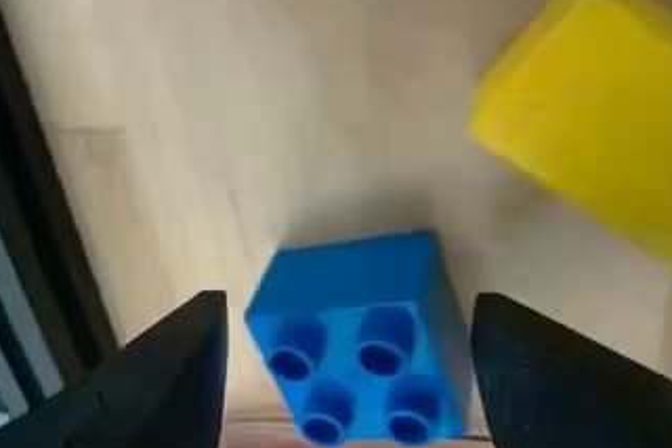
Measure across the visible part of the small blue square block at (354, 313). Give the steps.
Real span ≈ 3.5 cm
Endpoints: (344, 241), (374, 441)
Apparent span = sqrt((374 - 344)^2 + (441 - 241)^2) = 202 px
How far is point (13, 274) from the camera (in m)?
0.128
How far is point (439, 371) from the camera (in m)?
0.109
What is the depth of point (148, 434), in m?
0.062
